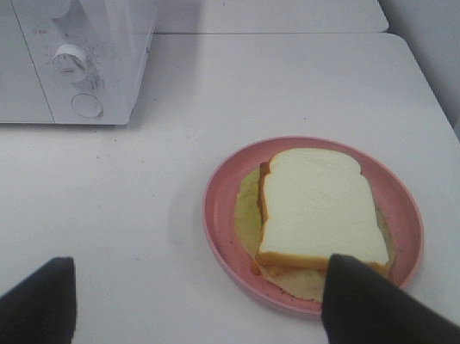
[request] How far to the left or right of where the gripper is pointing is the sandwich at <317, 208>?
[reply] 11.3 cm to the right.
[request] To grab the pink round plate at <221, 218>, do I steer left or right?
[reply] Right.
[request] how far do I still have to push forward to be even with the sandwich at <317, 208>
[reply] 25.5 cm.
